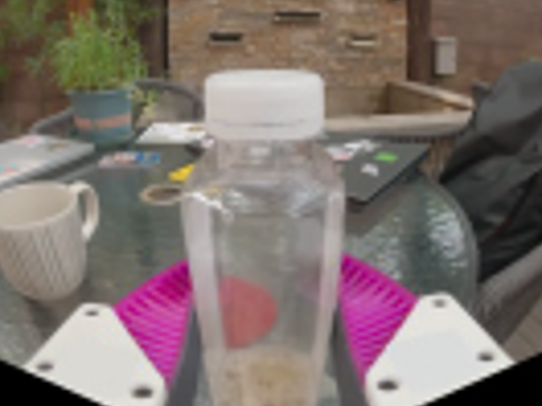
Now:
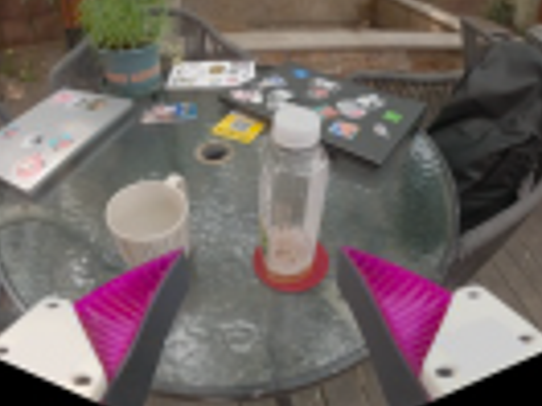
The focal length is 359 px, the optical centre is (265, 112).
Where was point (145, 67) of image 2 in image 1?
[113, 114]
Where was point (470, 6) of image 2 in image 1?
[484, 88]
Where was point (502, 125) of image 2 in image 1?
[523, 155]
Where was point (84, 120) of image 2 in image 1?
[37, 156]
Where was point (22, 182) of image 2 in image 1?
out of view
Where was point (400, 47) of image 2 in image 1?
[413, 133]
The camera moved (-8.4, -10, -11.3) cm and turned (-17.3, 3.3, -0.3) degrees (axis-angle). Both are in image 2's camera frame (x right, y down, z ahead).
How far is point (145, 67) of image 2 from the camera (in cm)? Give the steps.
In image 1: (113, 114)
Lens distortion: too large to triangulate
Depth ≈ 73.6 cm
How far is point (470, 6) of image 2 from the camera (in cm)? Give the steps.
In image 1: (484, 88)
Lens distortion: too large to triangulate
Depth ≈ 411.8 cm
